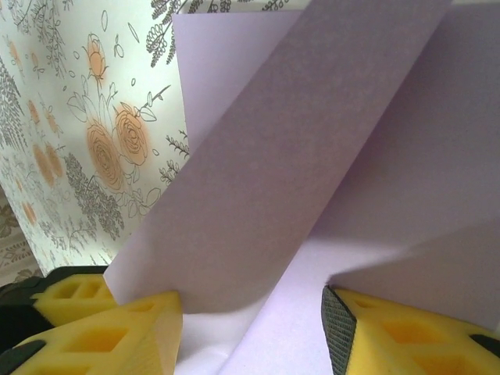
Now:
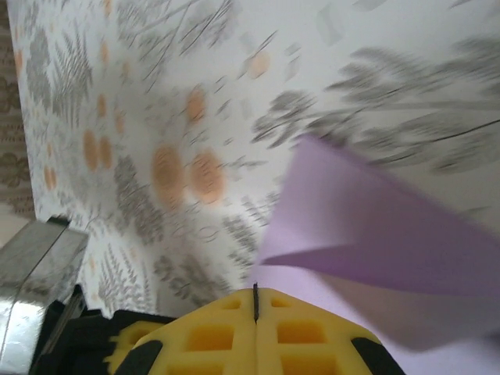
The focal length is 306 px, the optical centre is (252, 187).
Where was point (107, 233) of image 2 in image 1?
[85, 244]
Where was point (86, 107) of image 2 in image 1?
[24, 121]
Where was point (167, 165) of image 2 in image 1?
[99, 141]
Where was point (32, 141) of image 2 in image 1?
[5, 183]
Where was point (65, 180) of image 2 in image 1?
[39, 208]
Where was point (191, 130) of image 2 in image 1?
[102, 90]
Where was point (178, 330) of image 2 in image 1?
on the gripper
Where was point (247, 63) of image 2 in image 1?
out of view
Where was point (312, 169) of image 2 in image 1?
[211, 62]
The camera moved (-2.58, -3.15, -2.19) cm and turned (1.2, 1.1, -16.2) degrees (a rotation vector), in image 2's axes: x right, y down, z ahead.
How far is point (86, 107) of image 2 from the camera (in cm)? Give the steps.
Match in image 1: (24, 121)
Lens distortion: small
Corrected for the turn = (24, 121) rotated by (-1.2, -1.1, 16.2) degrees = (43, 65)
Shift in x = 43 - 86 = -43 px
Pixels from centre = 43 - 252 = -209 px
Depth = (focal length * move right - pixels from centre * move ahead) / shift = (306 * (-2.58) - (-209) * (-2.19)) / (-43) = (-789.48 - 457.71) / (-43) = -1247.19 / (-43) = 29.0 cm
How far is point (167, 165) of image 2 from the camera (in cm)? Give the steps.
Match in image 1: (99, 141)
Lens distortion: small
Corrected for the turn = (99, 141) rotated by (-1.2, -1.1, 16.2) degrees = (111, 105)
Shift in y = 105 - 165 = -60 px
Pixels from centre = 105 - 187 = -82 px
Depth = (focal length * move down - pixels from centre * move ahead) / shift = (306 * (-3.15) - (-82) * (-2.19)) / (-60) = (-963.9 - 179.58) / (-60) = -1143.48 / (-60) = 19.1 cm
